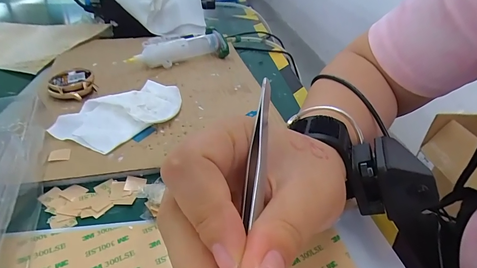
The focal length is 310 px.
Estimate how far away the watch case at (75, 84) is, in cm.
33.9
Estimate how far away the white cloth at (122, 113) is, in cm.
29.9
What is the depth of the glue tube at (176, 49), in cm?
42.0
